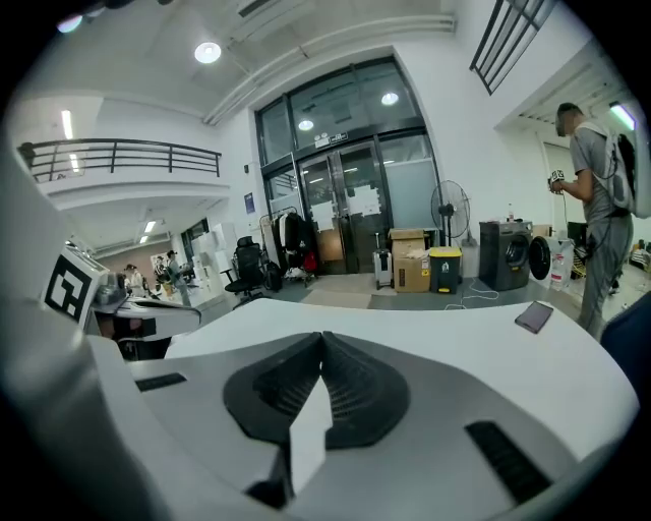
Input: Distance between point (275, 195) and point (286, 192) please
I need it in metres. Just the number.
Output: 0.33
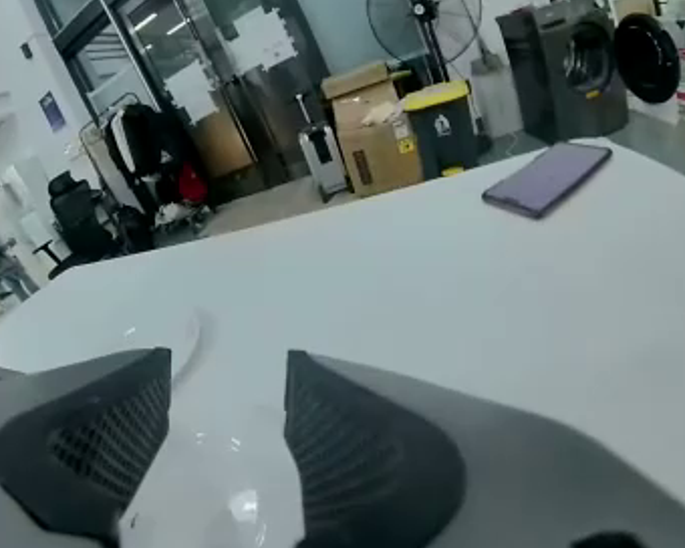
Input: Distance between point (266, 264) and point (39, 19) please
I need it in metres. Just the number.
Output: 4.24
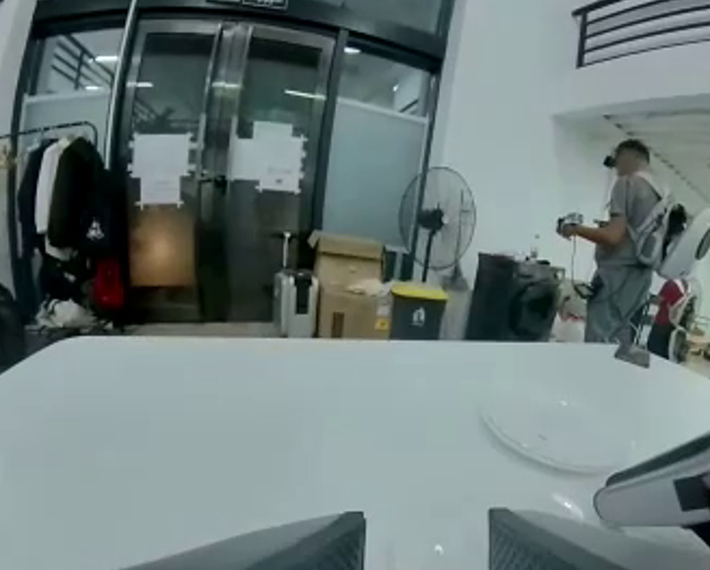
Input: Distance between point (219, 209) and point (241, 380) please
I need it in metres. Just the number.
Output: 2.56
